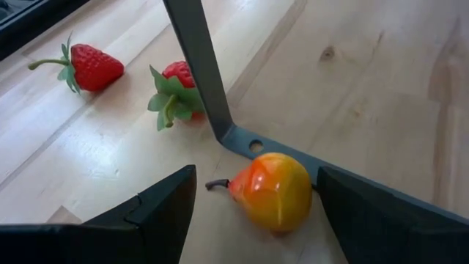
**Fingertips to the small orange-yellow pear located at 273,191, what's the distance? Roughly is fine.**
2 centimeters.

